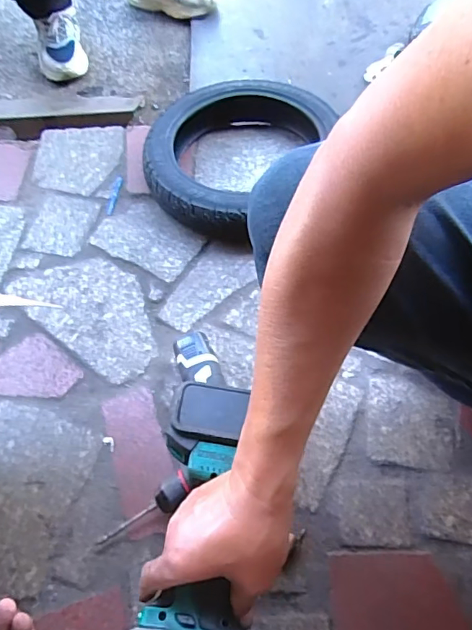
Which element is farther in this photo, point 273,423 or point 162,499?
point 162,499

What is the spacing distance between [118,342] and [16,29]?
43.32 inches

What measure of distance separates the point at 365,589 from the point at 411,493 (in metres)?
0.12

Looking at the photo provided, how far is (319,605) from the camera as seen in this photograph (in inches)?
20.55

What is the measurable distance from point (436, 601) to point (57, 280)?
0.67 metres

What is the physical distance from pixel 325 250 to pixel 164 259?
527 mm

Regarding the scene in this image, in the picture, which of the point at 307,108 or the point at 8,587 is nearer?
the point at 8,587

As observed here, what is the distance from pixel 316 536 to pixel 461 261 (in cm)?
36.7

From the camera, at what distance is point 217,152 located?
905mm

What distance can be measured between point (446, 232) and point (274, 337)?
145mm

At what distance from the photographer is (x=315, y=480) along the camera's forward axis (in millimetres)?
585

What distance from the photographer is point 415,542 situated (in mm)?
544

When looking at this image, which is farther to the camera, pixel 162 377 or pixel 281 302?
pixel 162 377

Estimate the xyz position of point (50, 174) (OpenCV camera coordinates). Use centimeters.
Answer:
(-34.7, -26.3, 89.8)

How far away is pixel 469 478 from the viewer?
574 millimetres

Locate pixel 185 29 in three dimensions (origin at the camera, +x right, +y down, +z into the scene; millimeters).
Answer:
(-134, -752, 1266)

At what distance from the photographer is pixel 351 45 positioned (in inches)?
45.90

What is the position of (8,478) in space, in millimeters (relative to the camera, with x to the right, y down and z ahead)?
(-289, 207, 607)

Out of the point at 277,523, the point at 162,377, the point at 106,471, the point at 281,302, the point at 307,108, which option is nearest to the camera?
the point at 281,302

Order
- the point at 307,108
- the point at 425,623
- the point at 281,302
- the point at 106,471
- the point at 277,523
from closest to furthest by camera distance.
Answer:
the point at 281,302 → the point at 277,523 → the point at 425,623 → the point at 106,471 → the point at 307,108

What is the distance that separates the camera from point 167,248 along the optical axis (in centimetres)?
78.4

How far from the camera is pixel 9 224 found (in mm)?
832

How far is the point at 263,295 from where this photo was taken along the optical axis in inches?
12.19
